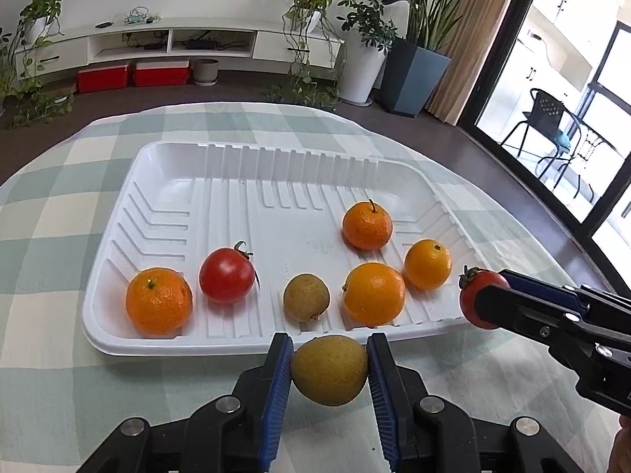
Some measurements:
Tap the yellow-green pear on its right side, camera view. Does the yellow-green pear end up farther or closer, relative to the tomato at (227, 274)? Closer
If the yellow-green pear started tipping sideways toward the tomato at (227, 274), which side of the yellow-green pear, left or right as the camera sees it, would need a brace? Left
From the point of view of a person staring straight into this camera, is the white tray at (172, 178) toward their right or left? Right
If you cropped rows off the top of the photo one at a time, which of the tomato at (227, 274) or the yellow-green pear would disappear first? The tomato
